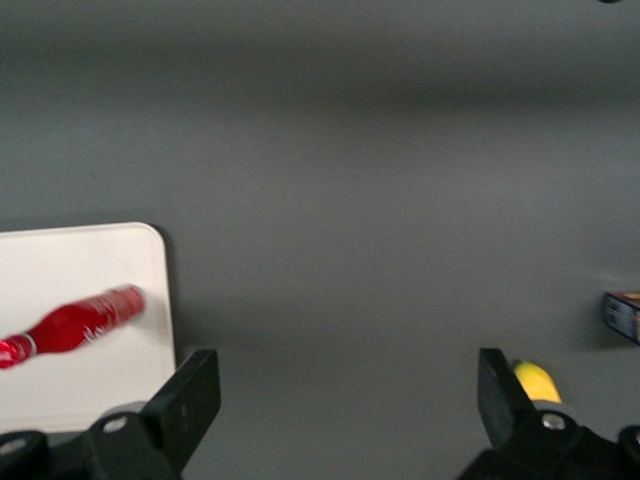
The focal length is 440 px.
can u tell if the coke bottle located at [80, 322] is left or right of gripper left
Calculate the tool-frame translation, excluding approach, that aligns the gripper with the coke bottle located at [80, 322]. left by 27.8 centimetres, then down by 9.6 centimetres
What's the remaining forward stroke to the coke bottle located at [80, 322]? 26.3 centimetres
